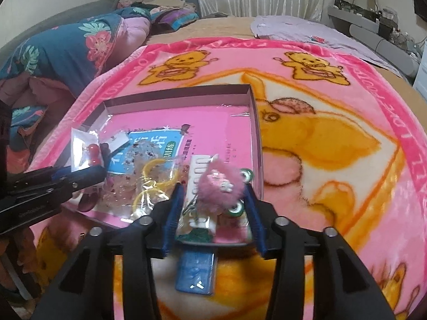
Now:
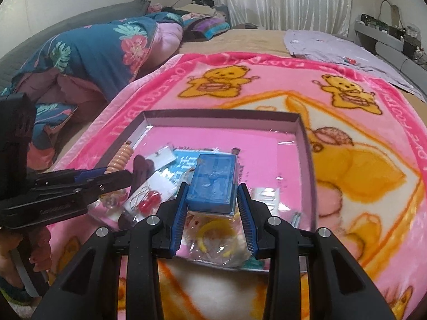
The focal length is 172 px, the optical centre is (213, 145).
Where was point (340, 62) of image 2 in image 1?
[307, 41]
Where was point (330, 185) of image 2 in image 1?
[287, 154]
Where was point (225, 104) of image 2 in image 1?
[180, 86]
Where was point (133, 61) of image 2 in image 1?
[97, 56]
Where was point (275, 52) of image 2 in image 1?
[239, 36]
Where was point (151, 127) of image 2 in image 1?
[111, 116]
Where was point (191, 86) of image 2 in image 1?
[151, 74]
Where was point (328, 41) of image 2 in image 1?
[297, 24]
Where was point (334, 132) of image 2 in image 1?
[293, 101]
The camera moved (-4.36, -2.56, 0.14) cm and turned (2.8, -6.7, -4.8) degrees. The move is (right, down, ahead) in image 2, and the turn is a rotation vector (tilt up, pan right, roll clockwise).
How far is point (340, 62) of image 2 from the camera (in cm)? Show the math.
In image 1: (307, 41)
Lens distortion: too large to triangulate
Depth ≈ 49.5 cm
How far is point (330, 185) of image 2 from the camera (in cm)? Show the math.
In image 1: (287, 154)
Lens distortion: too large to triangulate
Depth ≈ 18.8 cm
